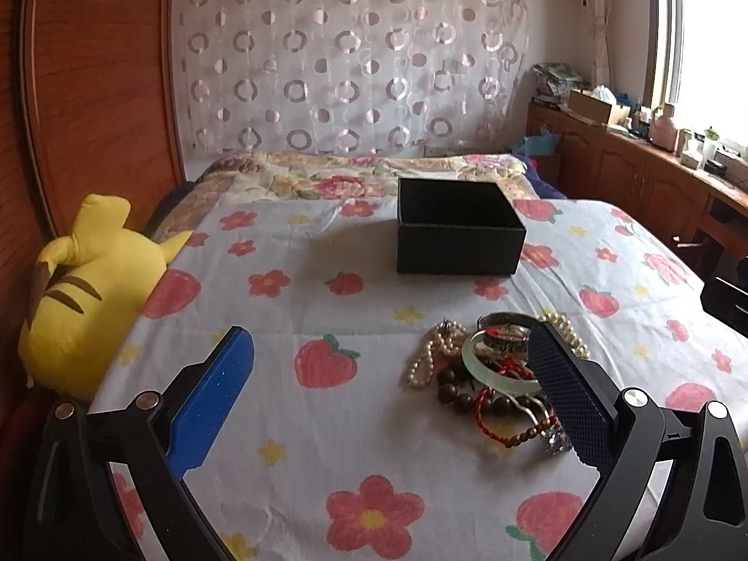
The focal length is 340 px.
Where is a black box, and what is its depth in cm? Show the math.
Position in the image: (454, 228)
Edges: (397, 225), (525, 229)
Size in pixels = √((525 − 397)² + (229 − 225)²) = 128 px
Physical size ≈ 12.6 cm
Depth = focal length × physical size / size in pixels = 340 × 12.6 / 128 = 33.5 cm
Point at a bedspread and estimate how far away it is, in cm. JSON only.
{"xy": [334, 468], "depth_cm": 16.9}
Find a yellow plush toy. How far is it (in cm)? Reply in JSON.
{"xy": [103, 260], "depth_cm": 46.1}
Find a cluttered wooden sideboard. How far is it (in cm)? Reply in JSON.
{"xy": [679, 203], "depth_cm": 105.5}
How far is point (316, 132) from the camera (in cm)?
210.1
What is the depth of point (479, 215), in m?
0.435
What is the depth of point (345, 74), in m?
1.947
